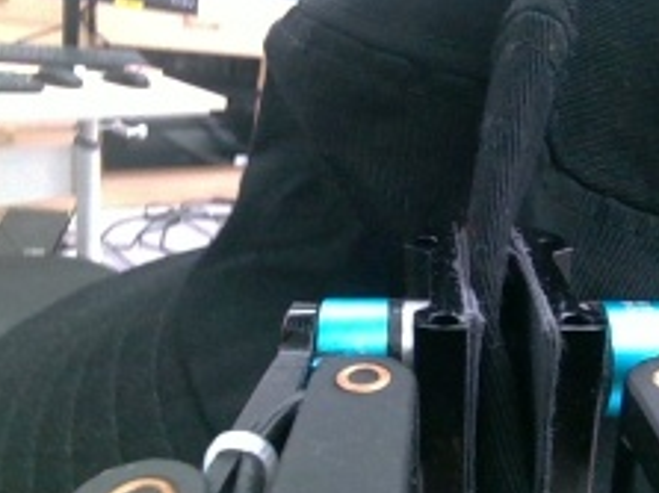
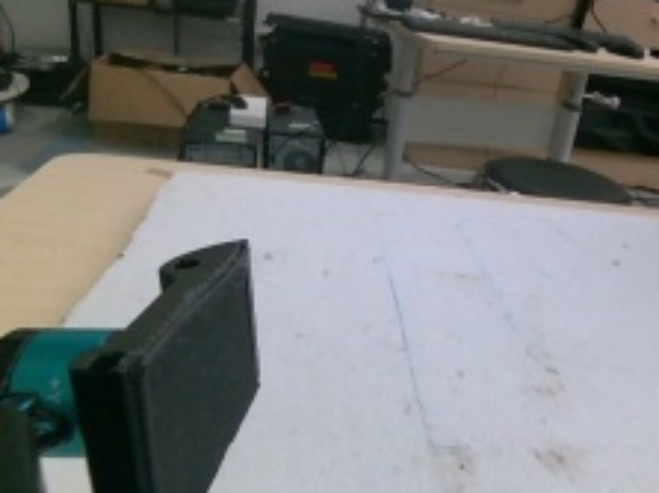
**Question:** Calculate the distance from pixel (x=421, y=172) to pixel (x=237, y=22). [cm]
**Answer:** 117 centimetres

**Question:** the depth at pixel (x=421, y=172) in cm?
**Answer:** 237 centimetres

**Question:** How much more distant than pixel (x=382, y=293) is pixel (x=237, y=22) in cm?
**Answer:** 261 centimetres

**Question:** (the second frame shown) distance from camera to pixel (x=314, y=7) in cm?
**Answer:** 298 centimetres

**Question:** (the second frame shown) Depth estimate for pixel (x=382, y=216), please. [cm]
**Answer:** 41 centimetres

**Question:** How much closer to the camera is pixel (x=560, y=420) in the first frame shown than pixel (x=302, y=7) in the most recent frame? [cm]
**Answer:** 289 centimetres

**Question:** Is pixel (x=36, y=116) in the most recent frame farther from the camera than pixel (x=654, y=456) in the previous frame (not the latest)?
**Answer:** Yes

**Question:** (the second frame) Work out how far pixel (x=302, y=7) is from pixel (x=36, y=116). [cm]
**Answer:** 121 centimetres

